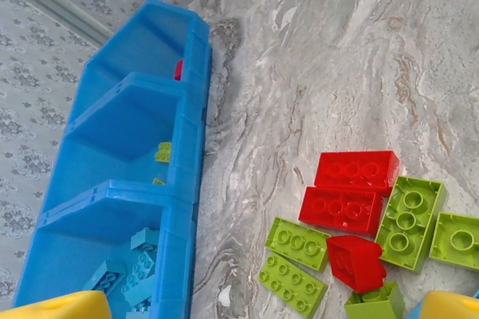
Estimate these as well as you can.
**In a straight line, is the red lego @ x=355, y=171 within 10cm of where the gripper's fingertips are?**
no

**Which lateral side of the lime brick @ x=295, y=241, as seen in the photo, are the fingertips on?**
left

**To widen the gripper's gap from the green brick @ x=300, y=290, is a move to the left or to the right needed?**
left

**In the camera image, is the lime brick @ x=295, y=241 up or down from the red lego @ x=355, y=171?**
down

